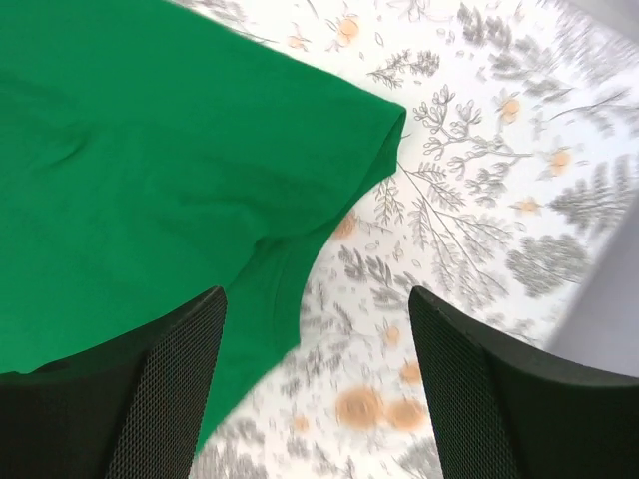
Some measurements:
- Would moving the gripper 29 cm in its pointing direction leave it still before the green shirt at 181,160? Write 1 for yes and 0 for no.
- 0
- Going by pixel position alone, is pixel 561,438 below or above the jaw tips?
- below
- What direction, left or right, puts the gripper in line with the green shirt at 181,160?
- left
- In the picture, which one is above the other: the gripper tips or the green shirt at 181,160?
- the green shirt at 181,160
